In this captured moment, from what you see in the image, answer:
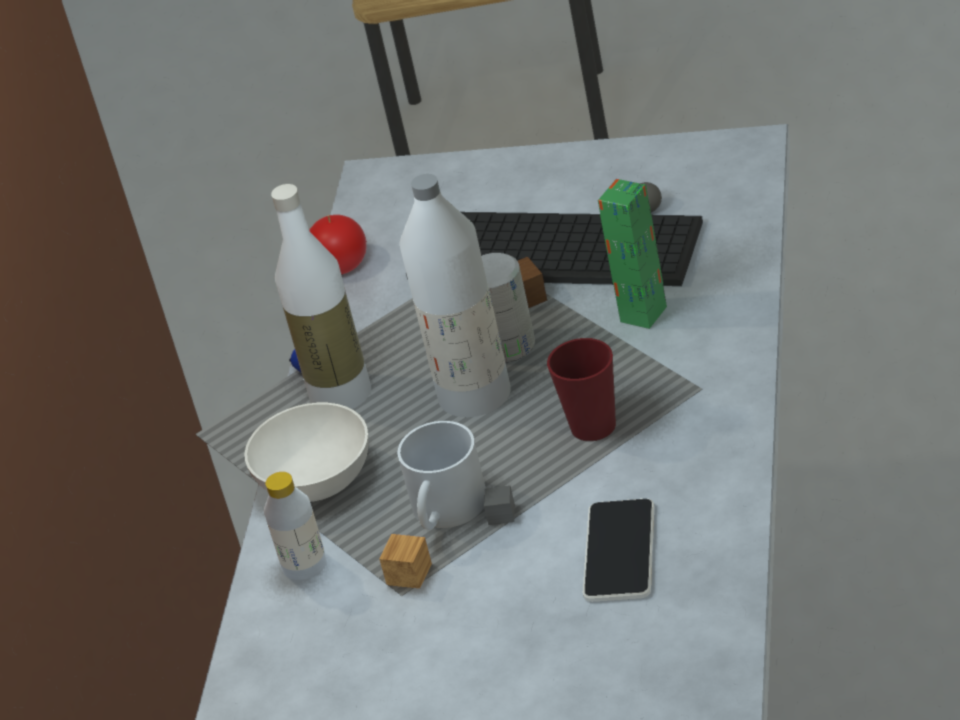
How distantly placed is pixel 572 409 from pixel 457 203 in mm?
538

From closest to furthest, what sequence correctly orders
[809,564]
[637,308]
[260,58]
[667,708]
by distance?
1. [667,708]
2. [637,308]
3. [809,564]
4. [260,58]

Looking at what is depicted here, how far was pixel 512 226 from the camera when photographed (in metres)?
3.267

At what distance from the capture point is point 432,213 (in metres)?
2.859

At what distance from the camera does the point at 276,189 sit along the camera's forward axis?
2.913 m

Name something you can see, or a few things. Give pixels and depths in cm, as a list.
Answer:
- bowl [310,448]: 300.5 cm

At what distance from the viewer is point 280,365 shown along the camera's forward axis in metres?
4.679

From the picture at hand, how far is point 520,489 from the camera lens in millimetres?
2898

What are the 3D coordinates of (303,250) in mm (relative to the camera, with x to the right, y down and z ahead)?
(-203, -126, 2936)

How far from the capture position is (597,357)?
115.36 inches

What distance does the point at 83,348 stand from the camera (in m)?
3.380

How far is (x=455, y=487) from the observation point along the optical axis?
283.7 centimetres

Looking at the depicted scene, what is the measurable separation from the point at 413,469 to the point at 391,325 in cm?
38.8

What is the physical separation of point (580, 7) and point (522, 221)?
1.514 metres

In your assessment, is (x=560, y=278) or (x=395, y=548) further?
(x=560, y=278)

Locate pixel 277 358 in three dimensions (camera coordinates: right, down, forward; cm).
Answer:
(-37.2, -0.3, 469.7)

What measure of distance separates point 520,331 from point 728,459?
0.327 metres

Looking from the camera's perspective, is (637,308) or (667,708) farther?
(637,308)
